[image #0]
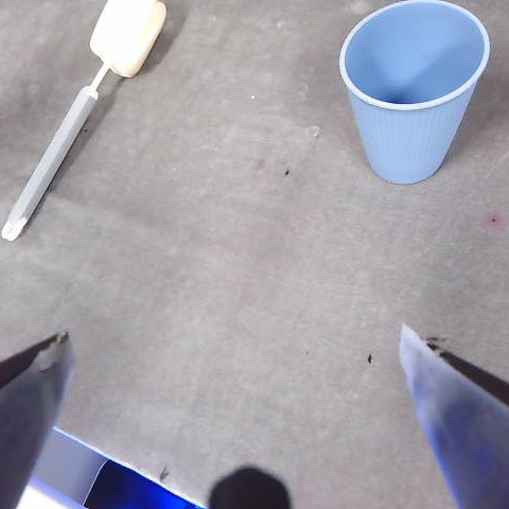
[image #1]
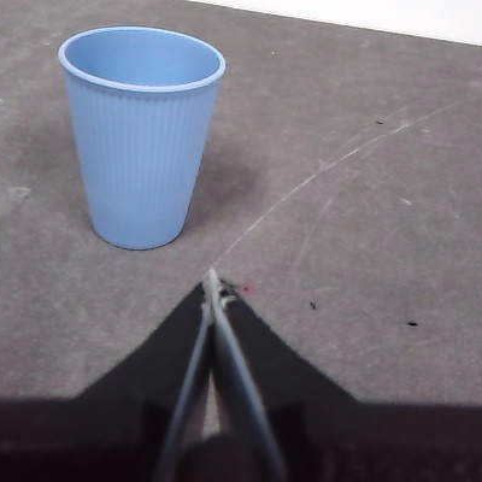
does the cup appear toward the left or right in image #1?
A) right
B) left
B

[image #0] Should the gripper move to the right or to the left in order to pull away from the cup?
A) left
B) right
A

